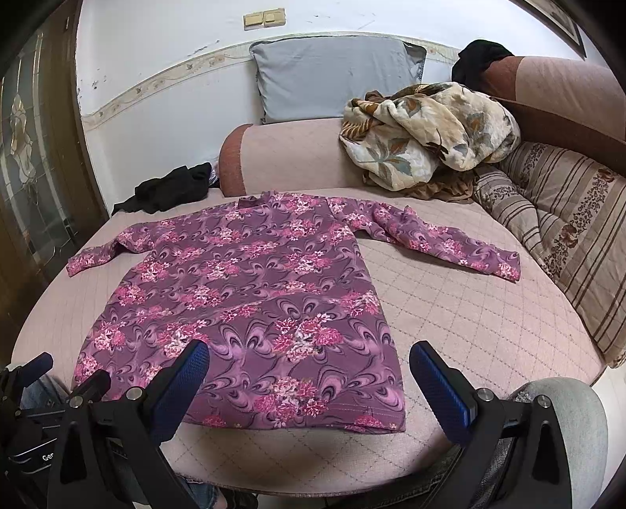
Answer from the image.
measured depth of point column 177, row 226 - 20 in
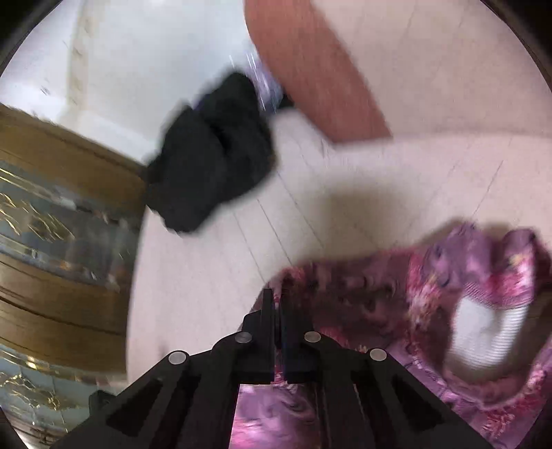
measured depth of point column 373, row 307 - 5 in
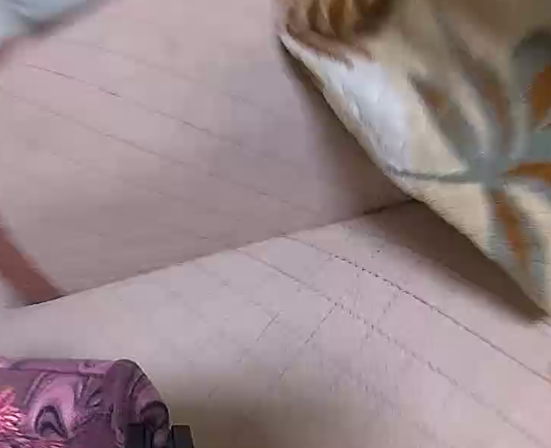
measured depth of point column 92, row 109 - 15 in
